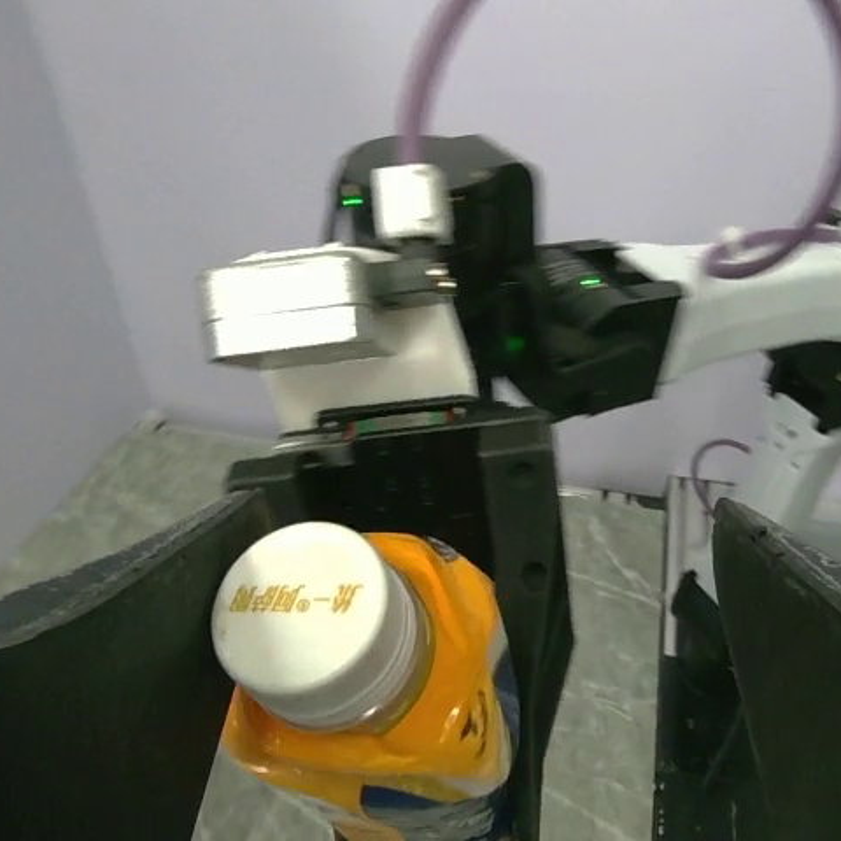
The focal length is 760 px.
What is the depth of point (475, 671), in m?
0.15
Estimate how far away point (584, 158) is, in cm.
74.3
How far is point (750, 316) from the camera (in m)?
0.39
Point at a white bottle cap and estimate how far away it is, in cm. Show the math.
Location: (319, 647)
Endpoints: (247, 550), (384, 704)
Span in the image = √((384 − 247)² + (704 − 550)²) = 206 px
True span ≈ 3.5 cm
Depth = focal length × true span ÷ span in the image = 760 × 3.5 ÷ 206 = 12.9 cm
